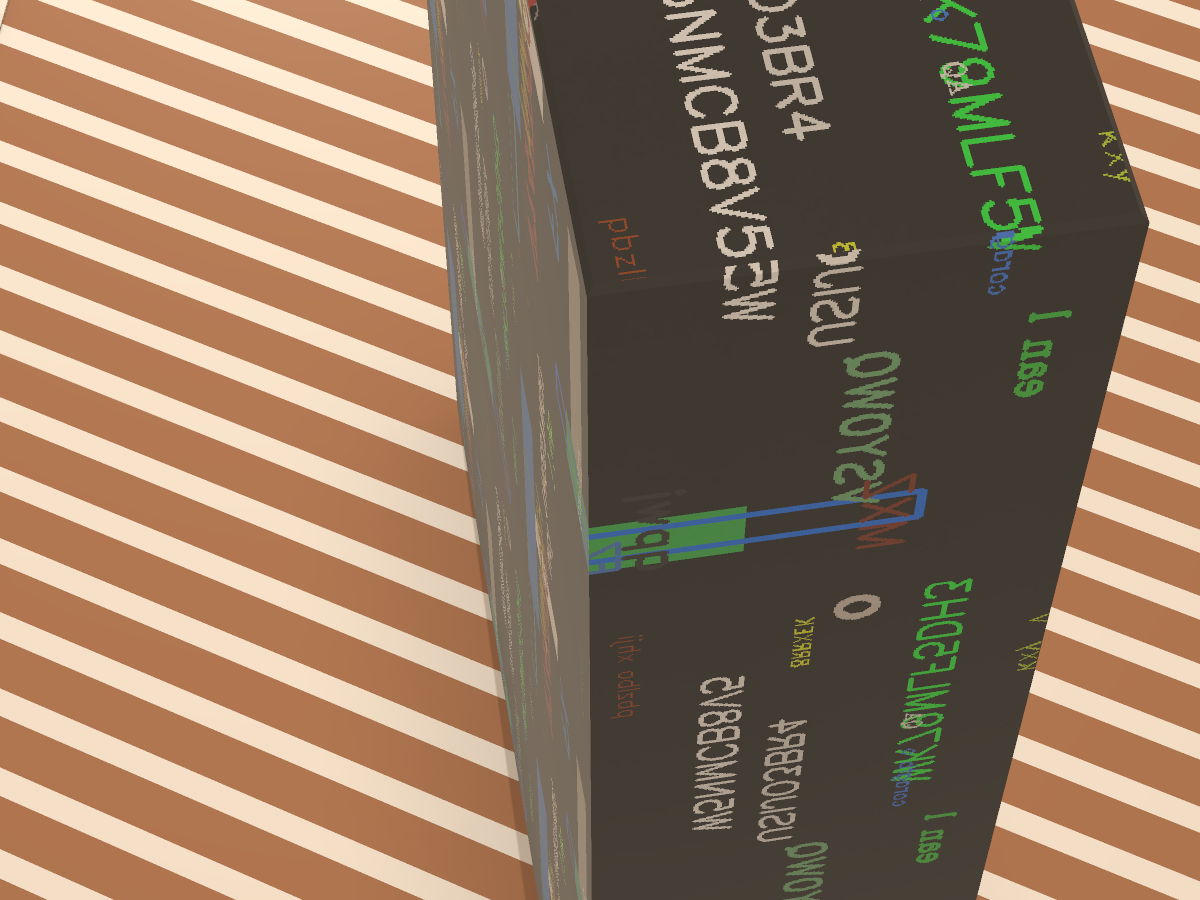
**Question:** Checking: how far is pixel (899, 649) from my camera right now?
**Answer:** approx. 34.6 centimeters

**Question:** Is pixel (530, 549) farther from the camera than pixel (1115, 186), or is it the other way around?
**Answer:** pixel (530, 549)

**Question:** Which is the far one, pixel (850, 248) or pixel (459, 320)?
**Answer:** pixel (459, 320)

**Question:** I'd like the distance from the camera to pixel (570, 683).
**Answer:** approx. 37.5 centimeters

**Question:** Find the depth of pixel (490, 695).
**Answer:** approx. 57.2 centimeters

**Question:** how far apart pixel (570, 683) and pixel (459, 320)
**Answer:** approx. 18.1 centimeters

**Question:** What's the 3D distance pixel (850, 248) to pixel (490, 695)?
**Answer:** approx. 30.5 centimeters

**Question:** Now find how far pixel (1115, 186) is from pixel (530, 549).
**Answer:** approx. 15.6 centimeters

